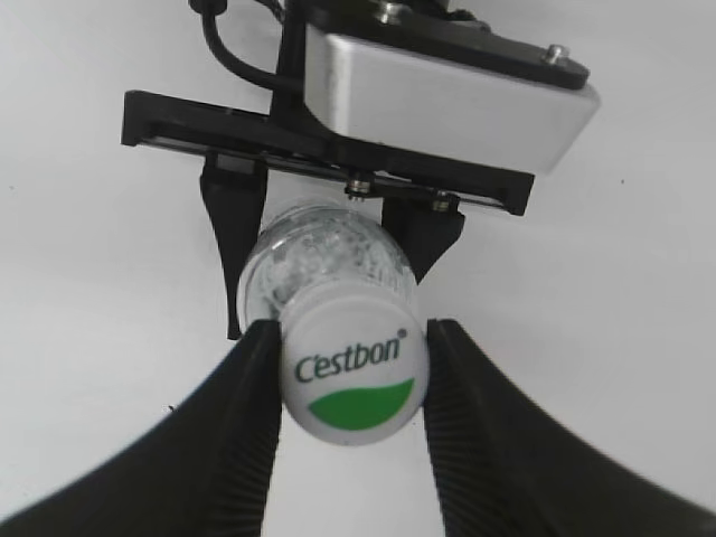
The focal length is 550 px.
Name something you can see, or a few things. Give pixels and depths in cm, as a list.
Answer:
- cap (355,375): 10.7 cm

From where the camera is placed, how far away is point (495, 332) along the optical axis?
0.985 ft

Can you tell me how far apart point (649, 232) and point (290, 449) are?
0.755 ft

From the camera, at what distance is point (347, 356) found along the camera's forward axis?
4.21 inches

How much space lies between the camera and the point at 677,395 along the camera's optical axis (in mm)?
317

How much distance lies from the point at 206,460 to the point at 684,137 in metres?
0.326

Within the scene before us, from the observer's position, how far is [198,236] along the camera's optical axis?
0.278 metres

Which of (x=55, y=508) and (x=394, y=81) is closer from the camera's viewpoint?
(x=55, y=508)

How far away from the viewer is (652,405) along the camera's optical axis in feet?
1.033

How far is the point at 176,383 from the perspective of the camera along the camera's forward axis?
27.9cm

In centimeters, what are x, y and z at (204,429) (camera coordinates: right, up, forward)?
(-2.2, -2.6, 7.8)

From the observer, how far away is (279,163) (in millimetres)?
207

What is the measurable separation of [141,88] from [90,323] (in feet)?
0.388

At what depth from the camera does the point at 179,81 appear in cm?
27.3

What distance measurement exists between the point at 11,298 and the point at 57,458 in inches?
3.23

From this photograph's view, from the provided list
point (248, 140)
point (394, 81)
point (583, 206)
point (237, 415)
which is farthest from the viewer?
point (583, 206)

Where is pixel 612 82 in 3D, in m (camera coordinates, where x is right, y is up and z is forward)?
(0.138, 0.091, 0.303)

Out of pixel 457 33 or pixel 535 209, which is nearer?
pixel 457 33
